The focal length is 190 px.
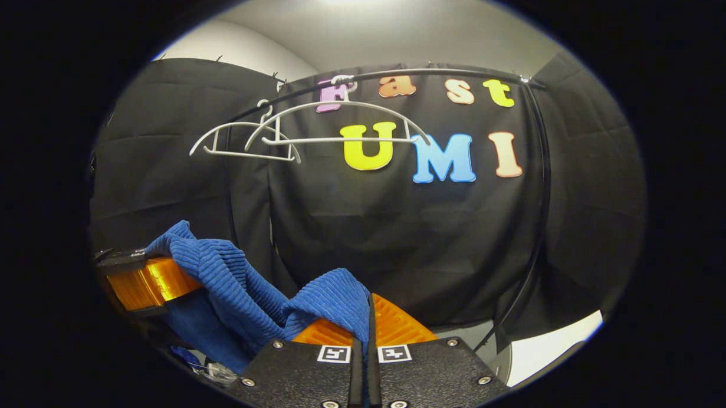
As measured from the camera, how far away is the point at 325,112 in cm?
104.4

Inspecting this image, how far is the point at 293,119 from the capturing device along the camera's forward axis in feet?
3.599

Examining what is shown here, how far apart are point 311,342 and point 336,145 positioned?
1.080 meters

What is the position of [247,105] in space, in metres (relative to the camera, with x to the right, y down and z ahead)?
(-0.771, -0.752, 0.927)

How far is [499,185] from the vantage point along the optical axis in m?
0.828

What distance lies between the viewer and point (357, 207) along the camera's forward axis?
1.036m

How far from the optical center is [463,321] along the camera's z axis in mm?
923

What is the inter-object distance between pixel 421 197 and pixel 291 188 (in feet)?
2.530

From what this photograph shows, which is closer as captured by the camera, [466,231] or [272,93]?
[466,231]

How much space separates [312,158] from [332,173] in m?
0.169

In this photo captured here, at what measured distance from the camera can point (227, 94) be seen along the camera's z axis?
764mm

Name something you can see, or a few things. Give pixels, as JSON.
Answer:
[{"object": "white hangers", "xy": [339, 135]}, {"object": "blue garment", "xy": [234, 275]}]

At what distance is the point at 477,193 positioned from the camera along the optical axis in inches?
34.48

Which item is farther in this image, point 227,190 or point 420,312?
point 420,312

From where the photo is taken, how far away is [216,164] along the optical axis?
77.1 centimetres

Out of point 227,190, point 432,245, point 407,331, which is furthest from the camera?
point 432,245

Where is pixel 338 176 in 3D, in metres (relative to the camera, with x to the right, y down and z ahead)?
(-0.136, -0.175, 1.047)

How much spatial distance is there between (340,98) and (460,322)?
6.111ft
